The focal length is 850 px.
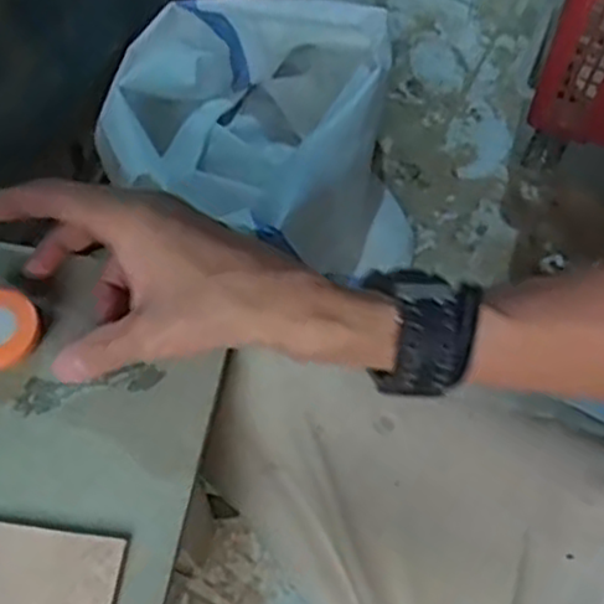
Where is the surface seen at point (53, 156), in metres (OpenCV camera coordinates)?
(-0.296, -0.173, 1.010)

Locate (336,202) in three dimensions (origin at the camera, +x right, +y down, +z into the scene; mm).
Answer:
(38, -109, 940)

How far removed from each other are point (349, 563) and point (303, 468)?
0.187 ft

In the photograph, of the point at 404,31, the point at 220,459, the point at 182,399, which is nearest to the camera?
the point at 182,399

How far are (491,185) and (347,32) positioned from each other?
0.873ft

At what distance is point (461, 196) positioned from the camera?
3.589 ft

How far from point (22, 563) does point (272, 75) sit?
0.882m

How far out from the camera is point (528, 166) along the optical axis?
108.2 centimetres

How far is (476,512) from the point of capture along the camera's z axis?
413 mm

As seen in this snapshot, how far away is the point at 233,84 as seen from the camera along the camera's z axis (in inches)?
44.36

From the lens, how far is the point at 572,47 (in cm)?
83.8

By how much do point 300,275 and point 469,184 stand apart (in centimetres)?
79.1

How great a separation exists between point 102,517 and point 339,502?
12.5 centimetres

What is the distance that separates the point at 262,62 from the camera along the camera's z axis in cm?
111.7

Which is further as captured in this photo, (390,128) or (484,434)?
(390,128)

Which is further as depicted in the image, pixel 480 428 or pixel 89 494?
pixel 480 428

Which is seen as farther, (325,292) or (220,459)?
(220,459)

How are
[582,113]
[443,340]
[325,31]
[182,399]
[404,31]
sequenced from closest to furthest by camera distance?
[443,340] < [182,399] < [582,113] < [325,31] < [404,31]

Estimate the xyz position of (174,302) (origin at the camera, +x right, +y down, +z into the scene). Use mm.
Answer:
(-52, 0, 346)

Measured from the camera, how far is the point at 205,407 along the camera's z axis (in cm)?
39.6

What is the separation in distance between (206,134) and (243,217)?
22.9 cm

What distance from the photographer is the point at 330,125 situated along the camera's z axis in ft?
2.940

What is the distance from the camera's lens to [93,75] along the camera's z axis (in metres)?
1.003
